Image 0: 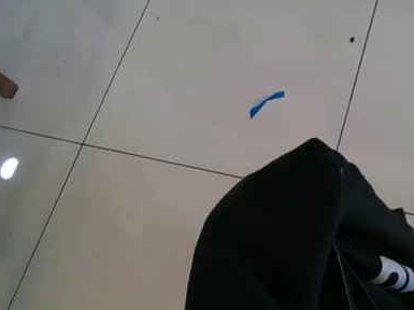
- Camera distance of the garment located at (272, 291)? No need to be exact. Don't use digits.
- eight centimetres
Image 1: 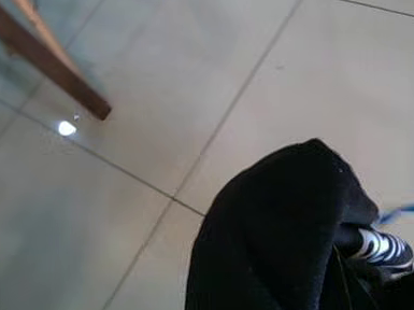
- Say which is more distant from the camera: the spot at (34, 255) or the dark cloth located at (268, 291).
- the spot at (34, 255)
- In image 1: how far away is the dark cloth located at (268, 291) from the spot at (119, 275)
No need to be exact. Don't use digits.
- eighty-seven centimetres
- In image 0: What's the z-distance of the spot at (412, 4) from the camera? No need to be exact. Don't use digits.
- eighty-eight centimetres
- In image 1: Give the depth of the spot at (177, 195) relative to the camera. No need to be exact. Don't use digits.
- ninety-two centimetres
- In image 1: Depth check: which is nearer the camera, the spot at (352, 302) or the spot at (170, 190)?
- the spot at (352, 302)
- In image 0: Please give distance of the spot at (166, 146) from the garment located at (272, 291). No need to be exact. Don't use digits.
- ninety centimetres
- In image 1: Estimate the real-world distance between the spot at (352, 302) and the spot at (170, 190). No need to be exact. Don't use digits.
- eighty-seven centimetres
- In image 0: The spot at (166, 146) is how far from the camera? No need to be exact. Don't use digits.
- ninety-eight centimetres
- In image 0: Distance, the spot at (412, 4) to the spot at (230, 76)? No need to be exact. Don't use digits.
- forty-one centimetres
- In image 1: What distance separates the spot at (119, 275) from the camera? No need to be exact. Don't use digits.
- ninety centimetres
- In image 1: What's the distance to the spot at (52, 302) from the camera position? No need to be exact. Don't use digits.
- ninety-four centimetres
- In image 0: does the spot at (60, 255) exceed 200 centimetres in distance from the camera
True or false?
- false
